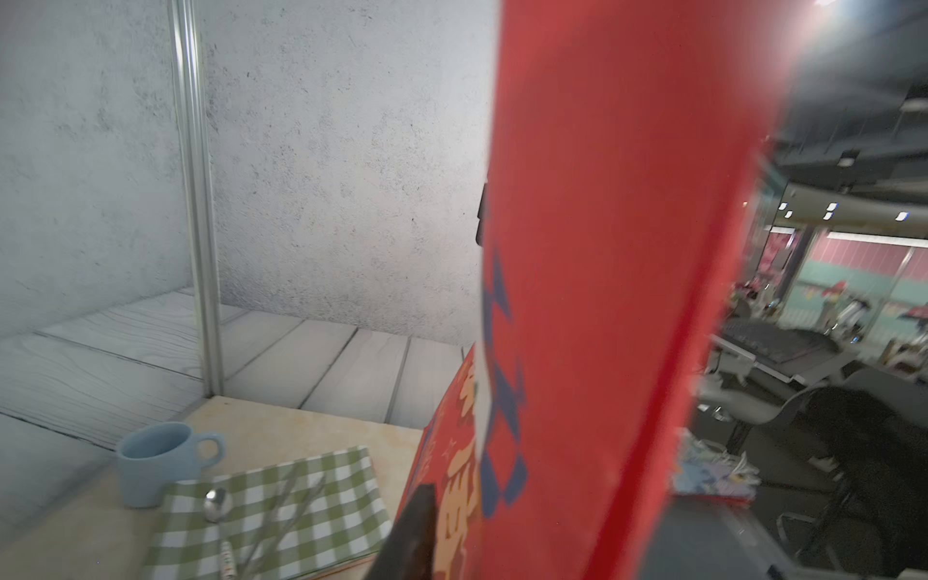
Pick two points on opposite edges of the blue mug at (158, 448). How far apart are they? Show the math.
True span ≈ 10.8 cm
Edges: (145, 428), (180, 481)
Span in the image = √((180 − 145)² + (481 − 428)²) = 64 px
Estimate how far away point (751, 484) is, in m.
0.79
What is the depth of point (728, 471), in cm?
81.8
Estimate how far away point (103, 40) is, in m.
0.48
